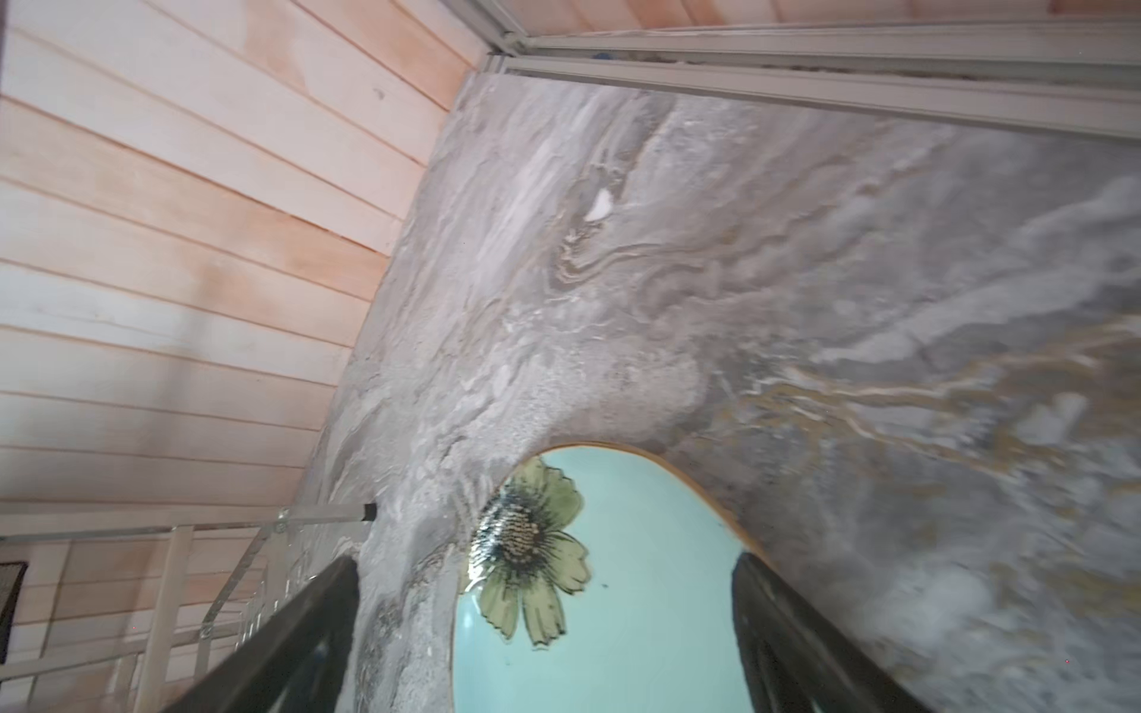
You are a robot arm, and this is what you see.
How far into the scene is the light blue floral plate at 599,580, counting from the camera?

195 millimeters

